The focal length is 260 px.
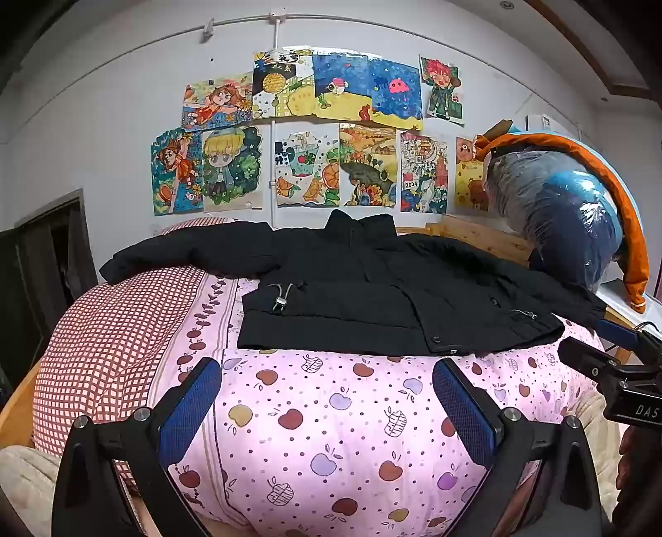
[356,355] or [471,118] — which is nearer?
[356,355]

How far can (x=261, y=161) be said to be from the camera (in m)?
0.932

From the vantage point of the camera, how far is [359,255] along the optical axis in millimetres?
555

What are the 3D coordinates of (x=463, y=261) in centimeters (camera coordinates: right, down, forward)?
(33.8, -5.8, 56.4)

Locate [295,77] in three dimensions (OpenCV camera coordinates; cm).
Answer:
(-13.3, -87.1, 79.5)

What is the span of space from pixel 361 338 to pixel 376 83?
3.662 ft

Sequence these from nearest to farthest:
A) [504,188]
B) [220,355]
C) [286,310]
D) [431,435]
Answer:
[431,435]
[220,355]
[286,310]
[504,188]

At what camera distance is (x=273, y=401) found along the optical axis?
17.6 cm

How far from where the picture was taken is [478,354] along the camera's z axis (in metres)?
0.235

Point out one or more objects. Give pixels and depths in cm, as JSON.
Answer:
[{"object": "black padded jacket", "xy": [372, 289], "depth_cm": 31.2}, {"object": "pink apple-print quilt", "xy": [331, 413], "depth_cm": 17.3}, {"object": "red checked pillow", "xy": [116, 331], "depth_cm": 22.4}]

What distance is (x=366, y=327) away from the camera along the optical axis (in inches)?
10.14

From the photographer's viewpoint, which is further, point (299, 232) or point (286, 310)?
point (299, 232)

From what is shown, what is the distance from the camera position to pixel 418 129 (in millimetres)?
922

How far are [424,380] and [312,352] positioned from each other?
10.4 centimetres

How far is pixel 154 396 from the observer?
15.7 centimetres

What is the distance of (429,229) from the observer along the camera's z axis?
1.058 m

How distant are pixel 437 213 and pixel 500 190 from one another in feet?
1.516

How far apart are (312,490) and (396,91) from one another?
4.162 ft
